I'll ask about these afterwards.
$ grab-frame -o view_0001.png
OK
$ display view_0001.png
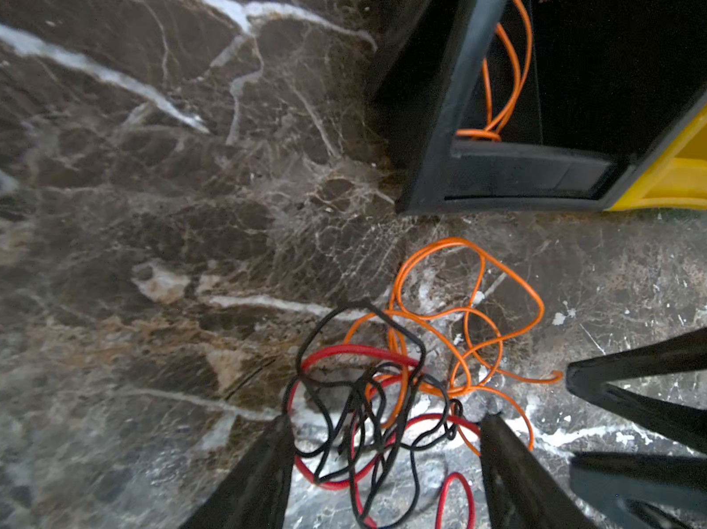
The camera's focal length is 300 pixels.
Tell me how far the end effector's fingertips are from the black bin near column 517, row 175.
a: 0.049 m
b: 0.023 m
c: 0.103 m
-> c
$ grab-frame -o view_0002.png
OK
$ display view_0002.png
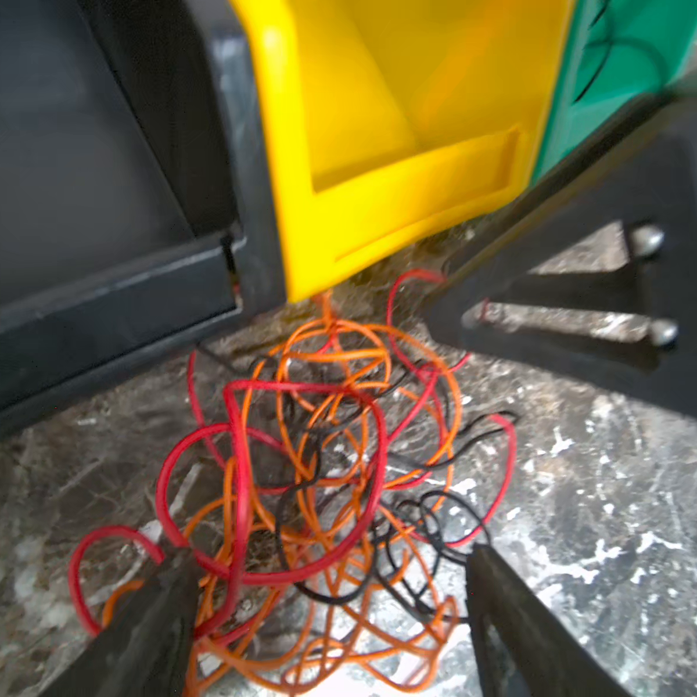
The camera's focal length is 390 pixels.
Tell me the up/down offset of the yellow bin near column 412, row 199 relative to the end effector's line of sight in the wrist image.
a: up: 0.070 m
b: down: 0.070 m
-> a
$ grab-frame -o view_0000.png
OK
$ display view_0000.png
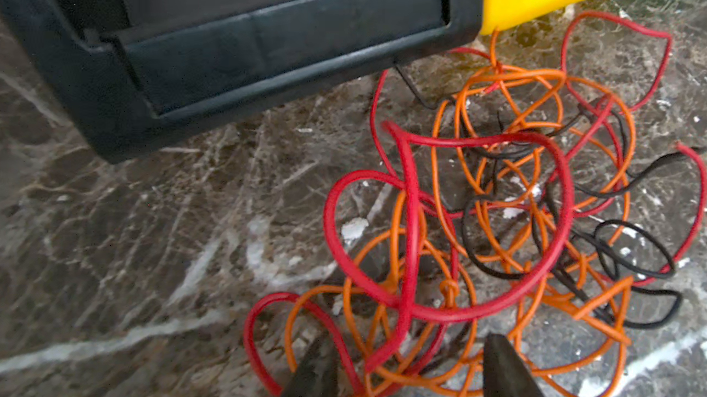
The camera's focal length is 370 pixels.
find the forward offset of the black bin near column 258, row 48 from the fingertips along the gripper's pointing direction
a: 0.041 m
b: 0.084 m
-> a
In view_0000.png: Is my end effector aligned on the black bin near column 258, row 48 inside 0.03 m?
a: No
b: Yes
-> a
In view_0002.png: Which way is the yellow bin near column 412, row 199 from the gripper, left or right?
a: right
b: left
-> a
